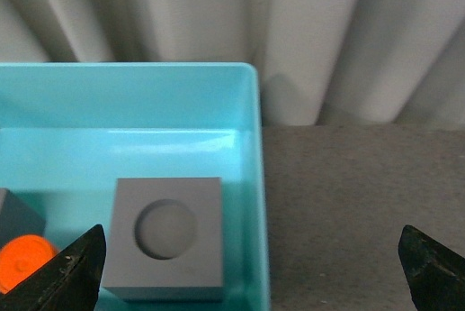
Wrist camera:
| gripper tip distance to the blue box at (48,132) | 0.389 m |
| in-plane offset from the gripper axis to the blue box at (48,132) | 0.209 m to the left and 0.121 m down |
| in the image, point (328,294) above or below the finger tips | below |
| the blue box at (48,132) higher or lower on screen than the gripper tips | higher |
